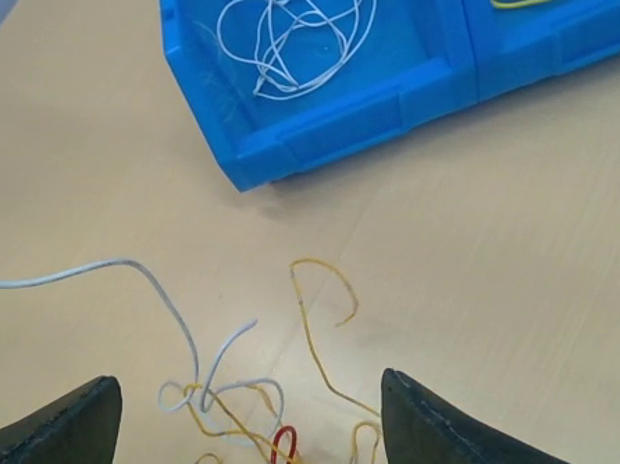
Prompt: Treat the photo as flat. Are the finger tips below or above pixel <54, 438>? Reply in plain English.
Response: The finger tips appear above pixel <54, 438> in the photo.

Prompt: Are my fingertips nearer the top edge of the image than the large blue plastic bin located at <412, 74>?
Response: No.

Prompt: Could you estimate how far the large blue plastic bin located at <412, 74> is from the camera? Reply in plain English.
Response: It's roughly 0.296 m from the lens.

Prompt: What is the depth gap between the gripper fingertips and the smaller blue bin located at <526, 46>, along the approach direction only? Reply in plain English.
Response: The smaller blue bin located at <526, 46>: 0.200 m.

